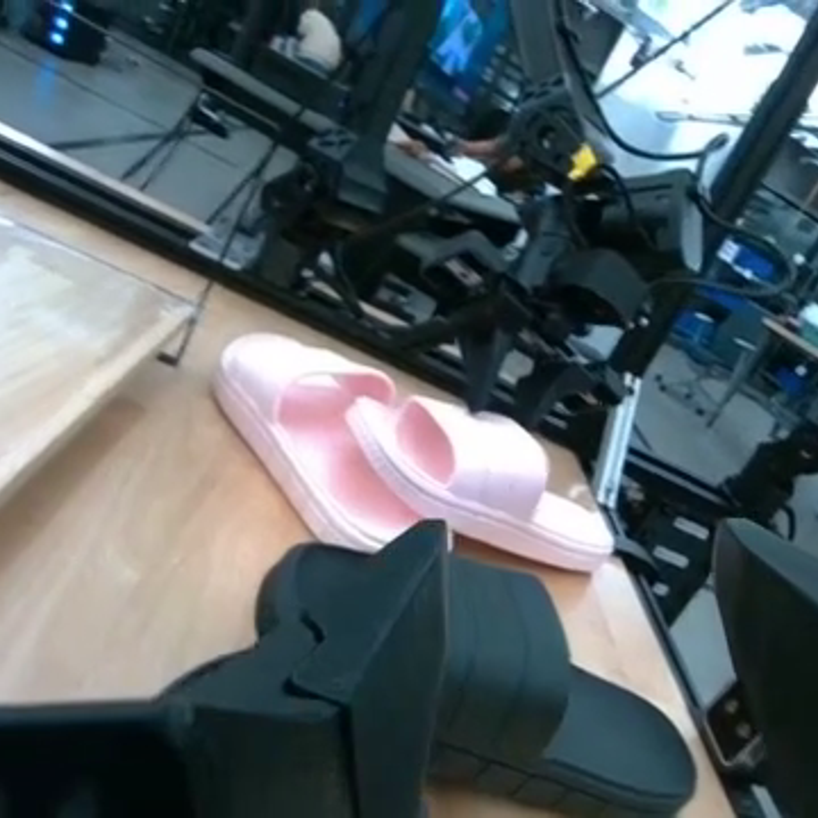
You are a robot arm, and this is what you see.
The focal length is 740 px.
Can the hand, opened 13 centimetres, get around the pink slide seen at x=460, y=462?
Yes
If I'm looking through this camera, how far away is the pink slide seen at x=460, y=462 (centimetres)?
Maybe 44.6 centimetres.
